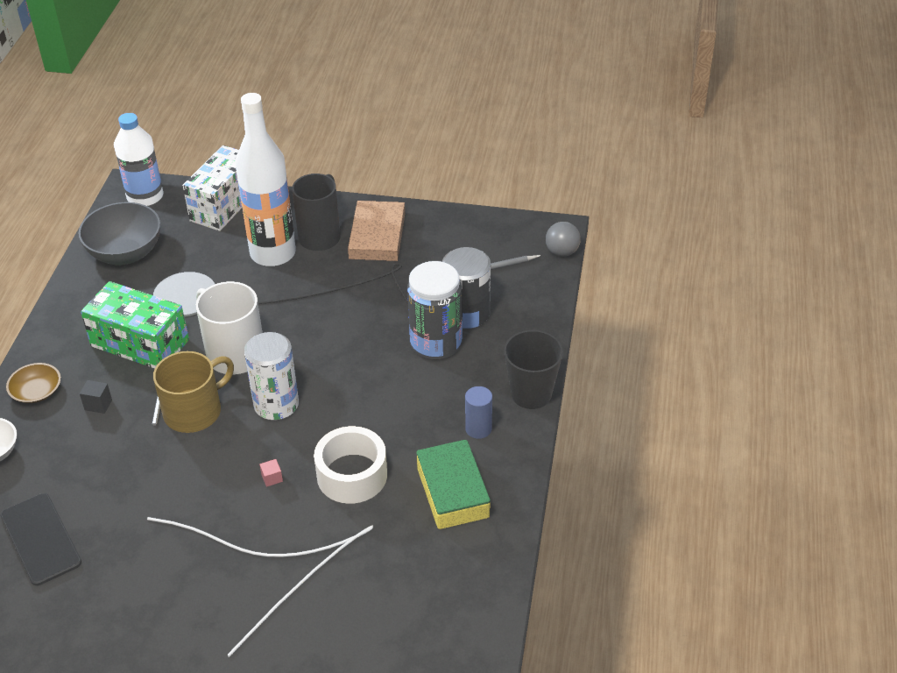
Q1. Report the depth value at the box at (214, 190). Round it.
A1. 2.2 meters

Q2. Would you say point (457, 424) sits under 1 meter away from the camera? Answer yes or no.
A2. no

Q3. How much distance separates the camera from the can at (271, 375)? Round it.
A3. 1.8 meters

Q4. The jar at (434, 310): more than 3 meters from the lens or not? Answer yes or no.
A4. no

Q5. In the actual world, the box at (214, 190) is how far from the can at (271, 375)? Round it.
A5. 0.5 meters

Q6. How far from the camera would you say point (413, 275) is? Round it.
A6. 1.9 meters

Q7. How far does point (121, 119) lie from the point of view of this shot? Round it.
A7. 2.2 meters

